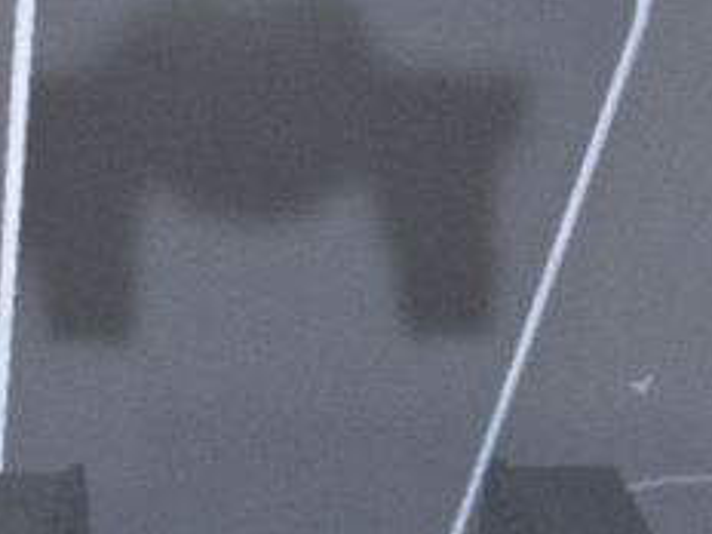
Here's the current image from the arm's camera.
the phone seen at column 280, row 262 depth (m) ... 0.127
pixel column 23, row 133 range from camera (m) ... 0.116
camera-to-pixel column 464, row 4 distance (m) ... 0.116
